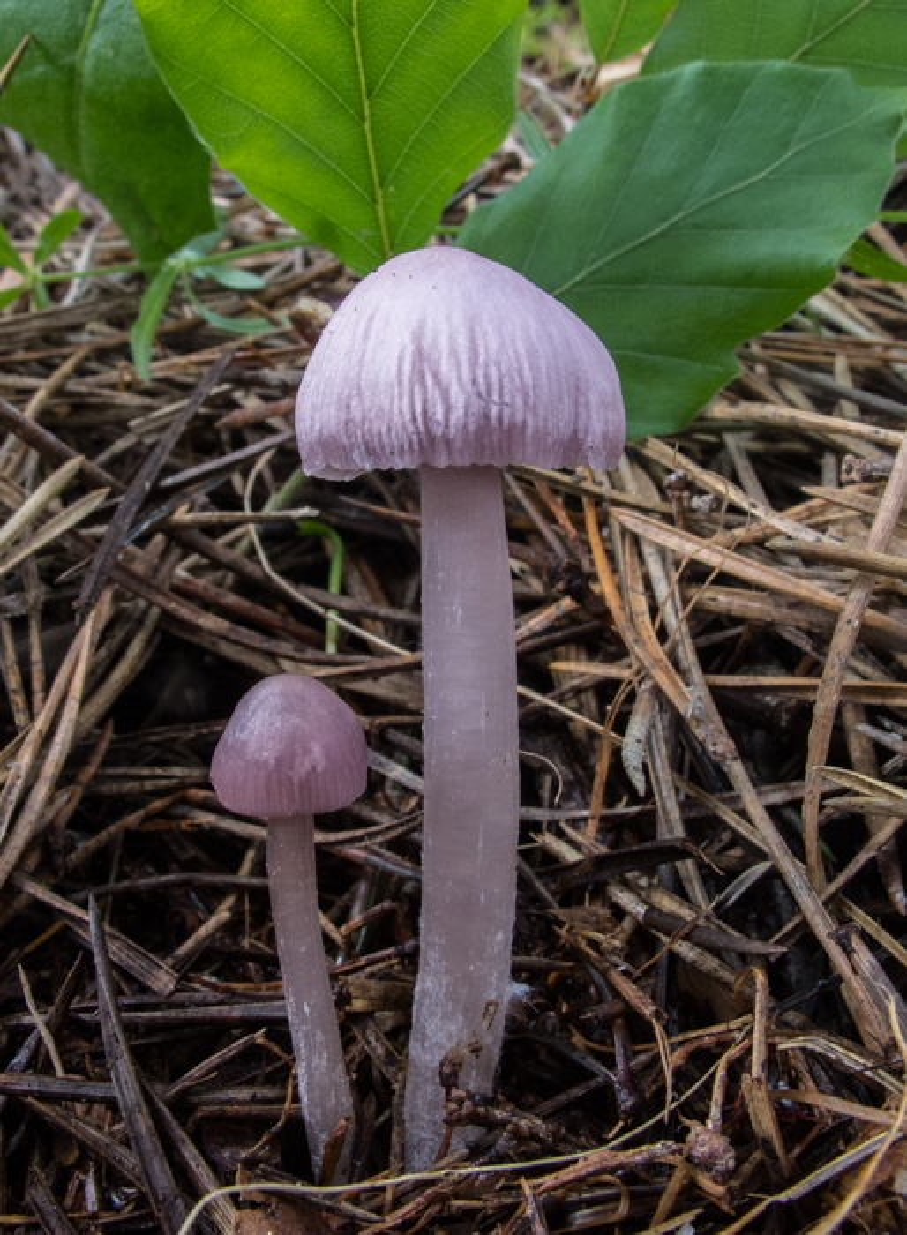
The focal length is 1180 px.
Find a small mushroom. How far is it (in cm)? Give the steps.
Pixel: (459, 424)
Opposite edges: (431, 1158), (459, 254)
Size in the image = sqrt((459 - 431)^2 + (1158 - 254)^2) = 904 px
True size: about 8.0 cm
Depth = focal length * true size / size in the image = 1180 * 8.0 / 904 = 10.4 cm
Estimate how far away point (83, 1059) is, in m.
0.118
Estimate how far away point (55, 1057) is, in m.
0.115
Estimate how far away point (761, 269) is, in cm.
12.5
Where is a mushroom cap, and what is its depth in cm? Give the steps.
Pixel: (456, 374)
Opposite edges: (307, 371), (618, 381)
Size in the image = sqrt((618 - 307)^2 + (381 - 371)^2) = 311 px
True size: about 2.6 cm
Depth = focal length * true size / size in the image = 1180 * 2.6 / 311 = 9.9 cm
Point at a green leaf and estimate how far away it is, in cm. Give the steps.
Pixel: (696, 217)
Opposite edges: (562, 299), (890, 97)
Size in the image = sqrt((890 - 562)^2 + (299 - 97)^2) = 385 px
True size: about 4.2 cm
Depth = focal length * true size / size in the image = 1180 * 4.2 / 385 = 12.9 cm
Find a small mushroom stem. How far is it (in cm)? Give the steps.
Pixel: (464, 794)
Opposite edges: (427, 1165), (475, 471)
Size in the image = sqrt((475 - 427)^2 + (1165 - 471)^2) = 696 px
True size: about 6.6 cm
Depth = focal length * true size / size in the image = 1180 * 6.6 / 696 = 11.2 cm
